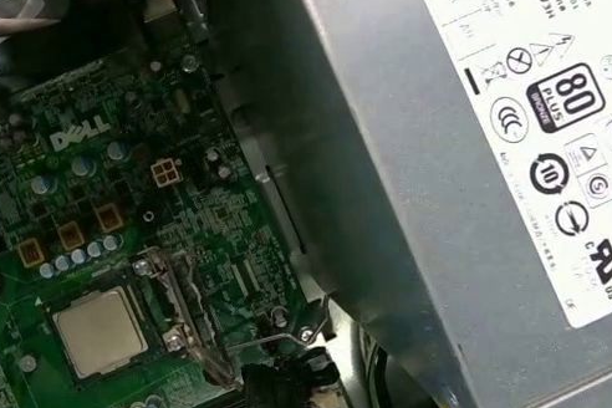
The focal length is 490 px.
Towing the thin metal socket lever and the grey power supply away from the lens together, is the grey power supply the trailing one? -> yes
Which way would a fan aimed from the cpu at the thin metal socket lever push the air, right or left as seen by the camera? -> right
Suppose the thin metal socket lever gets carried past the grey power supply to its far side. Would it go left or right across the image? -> right
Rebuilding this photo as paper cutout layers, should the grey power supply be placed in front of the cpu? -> yes
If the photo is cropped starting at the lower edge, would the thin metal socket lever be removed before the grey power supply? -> yes
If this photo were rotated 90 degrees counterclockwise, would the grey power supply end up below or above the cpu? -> above
